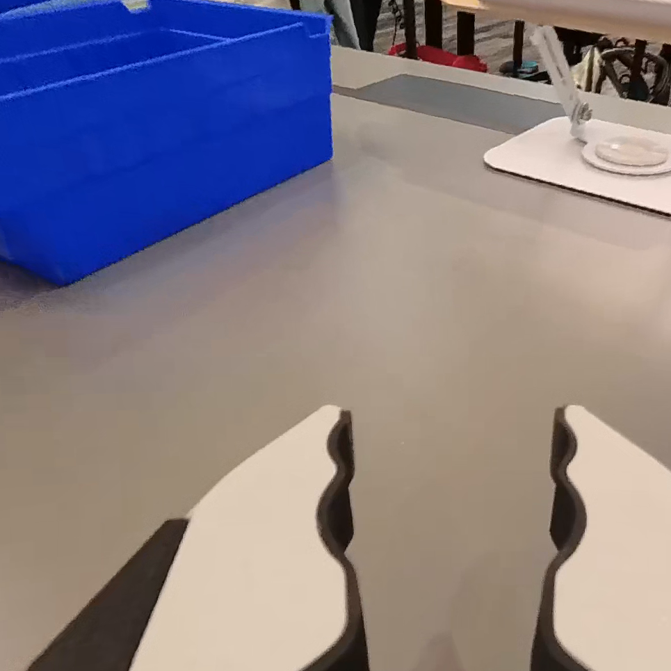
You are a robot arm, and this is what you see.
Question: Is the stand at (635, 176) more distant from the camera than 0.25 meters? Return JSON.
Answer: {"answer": true}

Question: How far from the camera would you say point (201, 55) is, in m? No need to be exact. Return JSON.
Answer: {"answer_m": 0.43}

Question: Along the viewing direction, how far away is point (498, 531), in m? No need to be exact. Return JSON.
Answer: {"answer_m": 0.20}

